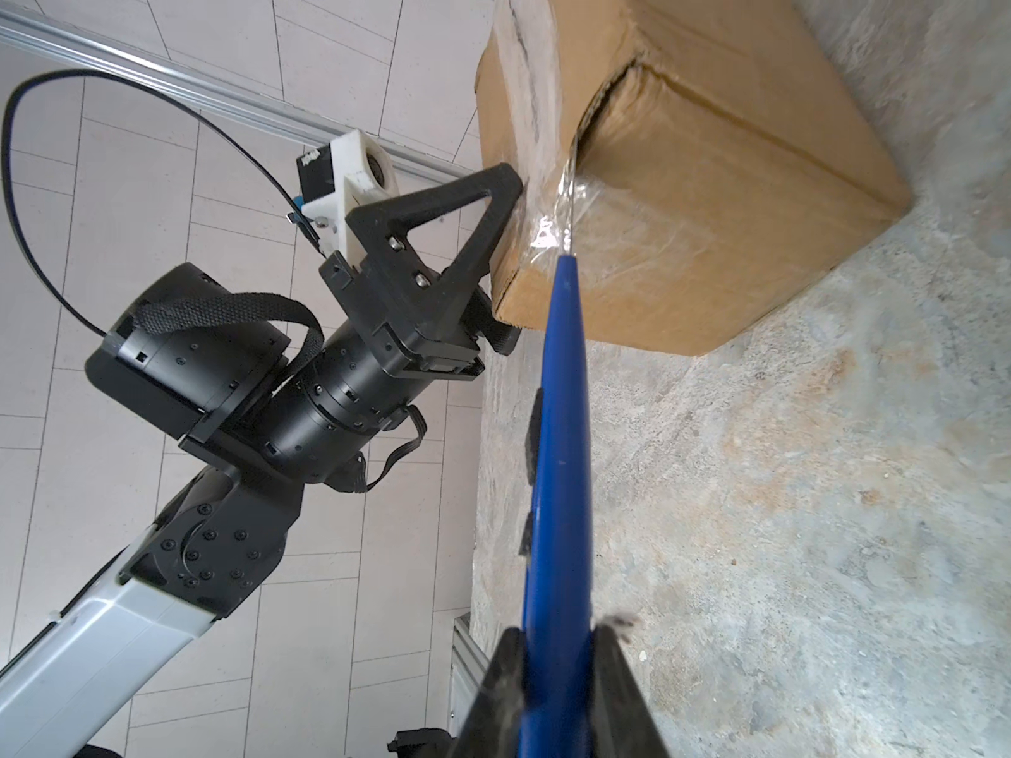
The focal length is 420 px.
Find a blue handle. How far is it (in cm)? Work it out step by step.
Position in the image: (560, 554)
Endpoints: (532, 506), (590, 507)
Span in pixels = sqrt((590 - 532)^2 + (507 - 506)^2) = 58 px
Physical span ≈ 1.2 cm
Distance = focal length * physical span / span in pixels = 420 * 1.2 / 58 = 8.7 cm
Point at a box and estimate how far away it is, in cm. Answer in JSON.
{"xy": [737, 180], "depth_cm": 16.3}
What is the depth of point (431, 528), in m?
0.736
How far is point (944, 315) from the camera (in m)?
0.182
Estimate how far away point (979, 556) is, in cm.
16.7
